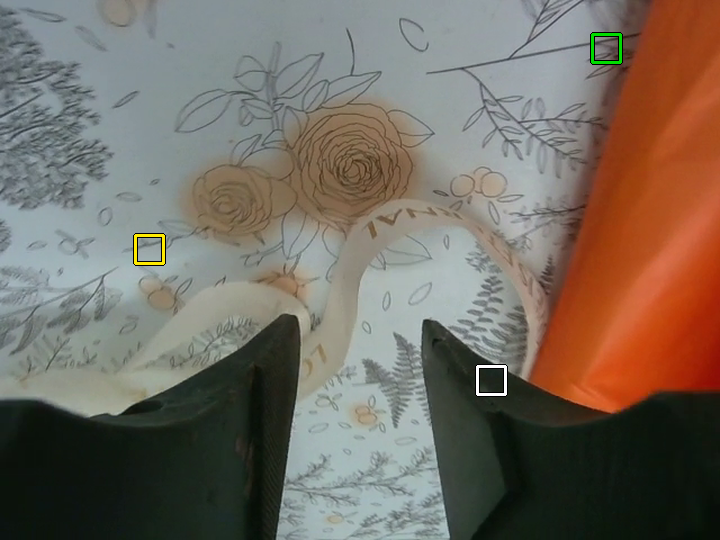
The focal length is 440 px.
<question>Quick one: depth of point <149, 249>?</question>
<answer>Approximately 15.9 centimeters.</answer>
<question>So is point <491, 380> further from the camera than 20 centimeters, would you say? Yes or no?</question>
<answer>No.</answer>
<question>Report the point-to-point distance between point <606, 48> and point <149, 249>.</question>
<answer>Approximately 16.2 centimeters.</answer>
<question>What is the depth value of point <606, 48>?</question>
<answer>Approximately 12.8 centimeters.</answer>
